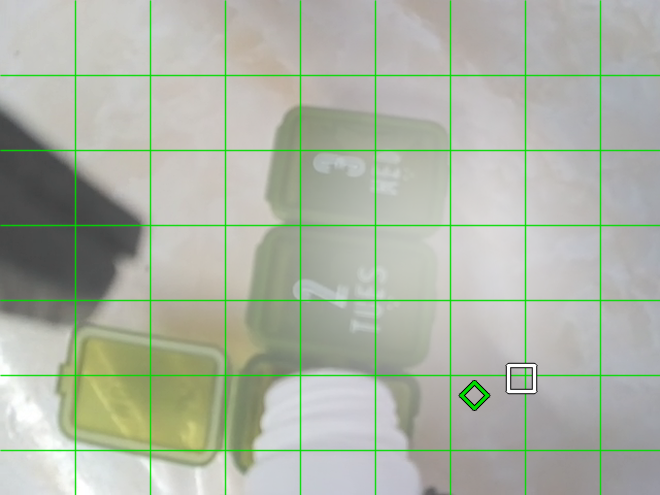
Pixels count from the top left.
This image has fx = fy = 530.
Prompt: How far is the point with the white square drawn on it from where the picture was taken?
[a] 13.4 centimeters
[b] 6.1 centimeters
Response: [a] 13.4 centimeters

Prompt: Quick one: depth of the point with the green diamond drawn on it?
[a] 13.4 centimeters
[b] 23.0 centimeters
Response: [a] 13.4 centimeters

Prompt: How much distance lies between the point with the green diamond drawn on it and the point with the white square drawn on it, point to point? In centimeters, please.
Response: 1.4 centimeters

